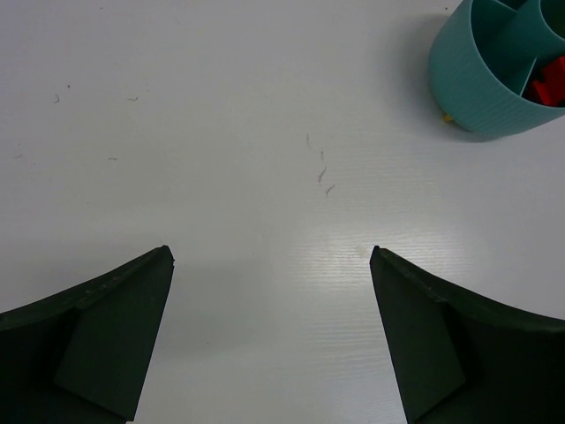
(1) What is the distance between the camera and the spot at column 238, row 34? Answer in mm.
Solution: around 373 mm
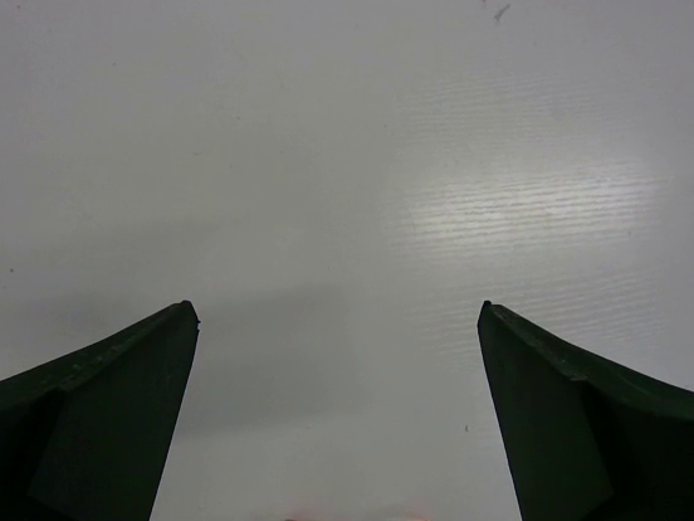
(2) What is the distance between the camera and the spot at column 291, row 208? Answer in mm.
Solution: around 301 mm
